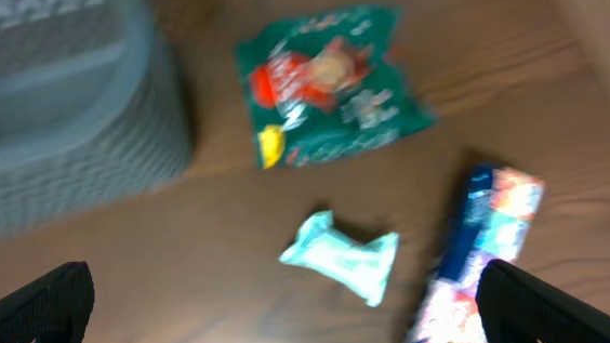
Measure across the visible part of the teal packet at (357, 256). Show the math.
Real size: about 12.1 cm
Opposite edges: (299, 227), (389, 273)
Size in the image = sqrt((389 - 299)^2 + (273 - 227)^2) = 101 px
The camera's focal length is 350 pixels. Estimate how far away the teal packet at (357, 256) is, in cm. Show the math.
Distance from the camera = focal length * real size / size in the image = 350 * 12.1 / 101 = 41.9 cm
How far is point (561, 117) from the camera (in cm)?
49.3
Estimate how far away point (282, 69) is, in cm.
46.8
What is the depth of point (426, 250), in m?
0.45
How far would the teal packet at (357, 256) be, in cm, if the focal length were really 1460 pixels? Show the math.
Distance from the camera = focal length * real size / size in the image = 1460 * 12.1 / 101 = 174.9 cm
